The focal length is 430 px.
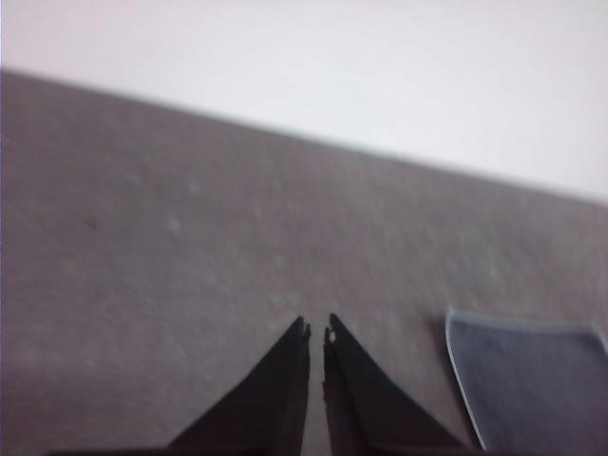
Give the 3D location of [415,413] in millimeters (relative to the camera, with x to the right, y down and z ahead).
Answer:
(18, 33, 78)

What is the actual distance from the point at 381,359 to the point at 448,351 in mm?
88

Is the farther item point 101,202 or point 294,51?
point 294,51

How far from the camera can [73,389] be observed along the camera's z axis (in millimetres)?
312

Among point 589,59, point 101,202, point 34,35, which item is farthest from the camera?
point 589,59

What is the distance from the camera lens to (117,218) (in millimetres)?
448

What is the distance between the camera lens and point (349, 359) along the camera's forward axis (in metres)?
0.098

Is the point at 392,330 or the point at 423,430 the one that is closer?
the point at 423,430

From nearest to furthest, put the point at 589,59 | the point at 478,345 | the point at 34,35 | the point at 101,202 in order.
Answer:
1. the point at 101,202
2. the point at 478,345
3. the point at 34,35
4. the point at 589,59

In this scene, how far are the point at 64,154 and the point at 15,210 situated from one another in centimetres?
10.5

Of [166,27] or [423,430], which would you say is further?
[166,27]

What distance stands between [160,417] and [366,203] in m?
0.406

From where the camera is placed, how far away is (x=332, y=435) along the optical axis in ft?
0.344

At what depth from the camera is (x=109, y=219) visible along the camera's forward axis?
443mm

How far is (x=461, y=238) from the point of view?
65.1cm

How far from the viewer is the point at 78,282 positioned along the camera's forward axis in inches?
14.87

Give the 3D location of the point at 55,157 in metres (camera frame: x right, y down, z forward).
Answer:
(-0.290, -0.078, 0.483)

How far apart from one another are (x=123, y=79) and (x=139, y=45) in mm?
56

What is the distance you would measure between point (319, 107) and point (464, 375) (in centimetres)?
45.4

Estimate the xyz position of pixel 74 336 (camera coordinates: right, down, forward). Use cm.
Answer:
(-19.0, 8.6, 34.1)

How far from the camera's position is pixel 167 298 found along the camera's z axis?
0.396m

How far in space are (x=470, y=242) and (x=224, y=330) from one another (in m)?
0.416

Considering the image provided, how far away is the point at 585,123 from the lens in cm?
81.4
